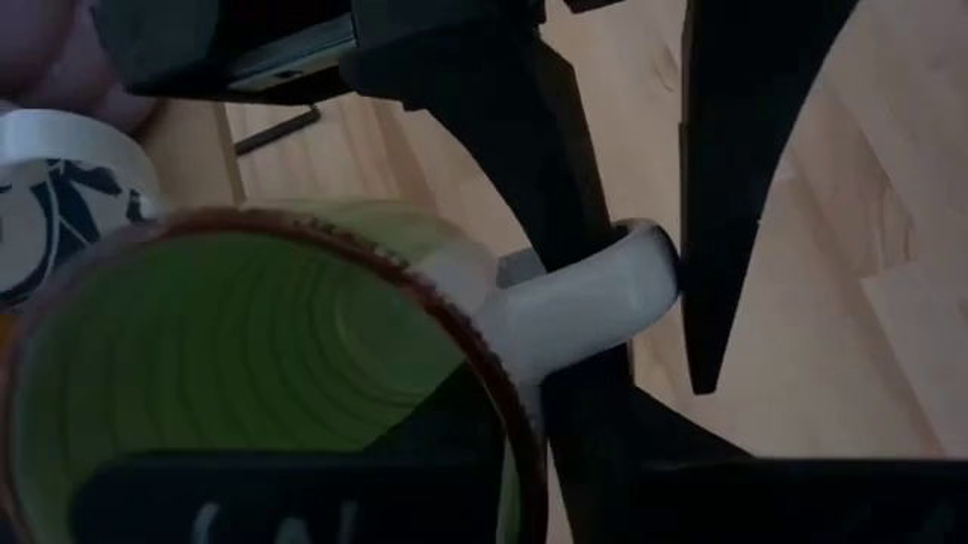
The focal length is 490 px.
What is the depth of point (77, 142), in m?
0.164
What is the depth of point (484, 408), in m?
0.072
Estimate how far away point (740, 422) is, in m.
0.324
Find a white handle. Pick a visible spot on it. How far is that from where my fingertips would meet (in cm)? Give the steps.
Where the fingertips would meet: at (532, 362), depth ≈ 11.0 cm
White handle: at (572, 312), depth ≈ 8.6 cm
Ahead = object depth - fingertip depth = 8.6 - 11.0 = -2.4 cm
Right of the fingertips ≈ 0.5 cm
Down from the fingertips ≈ -1.3 cm
Total distance = √(ahead² + right² + down²) = √((-2.4)² + 0.5² + (-1.3)²) = 2.8 cm
